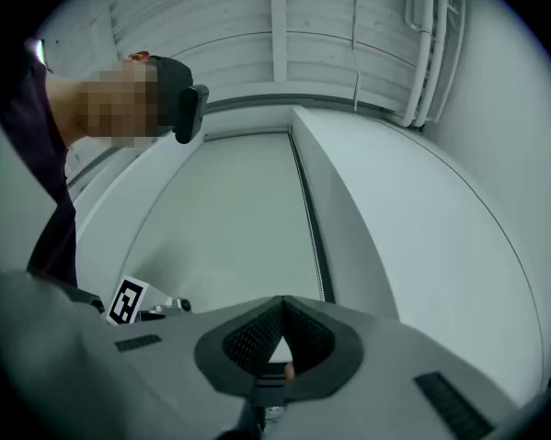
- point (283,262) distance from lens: 14.8 inches
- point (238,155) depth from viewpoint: 30.1 inches
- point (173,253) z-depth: 16.0 inches
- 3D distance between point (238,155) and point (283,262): 26.6 inches
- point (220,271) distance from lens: 14.5 inches
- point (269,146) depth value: 32.6 inches
